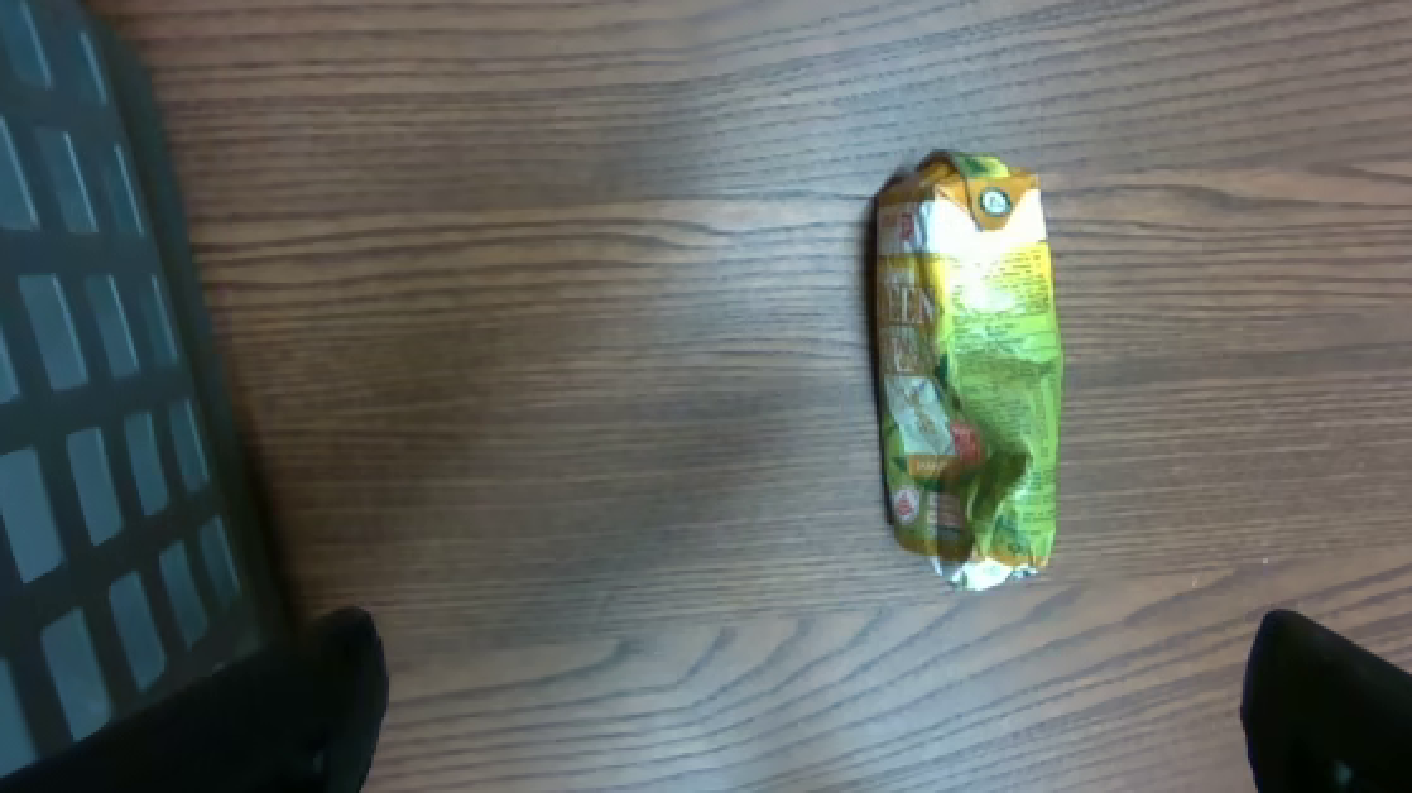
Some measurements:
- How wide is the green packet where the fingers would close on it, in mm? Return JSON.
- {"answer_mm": 67}
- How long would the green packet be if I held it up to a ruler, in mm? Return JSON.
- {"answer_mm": 144}
